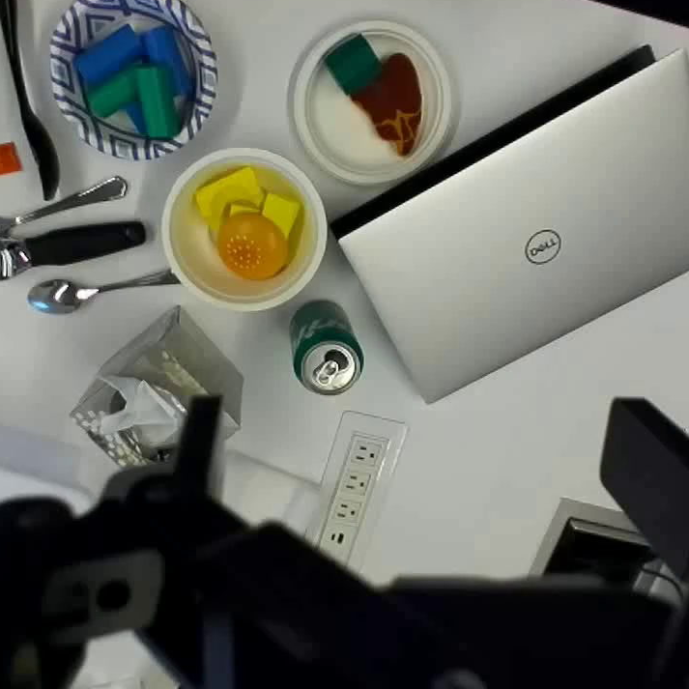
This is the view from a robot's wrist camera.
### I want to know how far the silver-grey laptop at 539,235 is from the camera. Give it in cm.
It's 68.2 cm away.

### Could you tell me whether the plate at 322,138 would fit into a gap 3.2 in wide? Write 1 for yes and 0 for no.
0

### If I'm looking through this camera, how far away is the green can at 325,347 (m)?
It's roughly 0.632 m from the lens.

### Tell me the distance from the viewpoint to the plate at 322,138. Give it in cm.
68.6 cm.

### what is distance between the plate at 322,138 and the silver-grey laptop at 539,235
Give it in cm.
I'd say 22.9 cm.

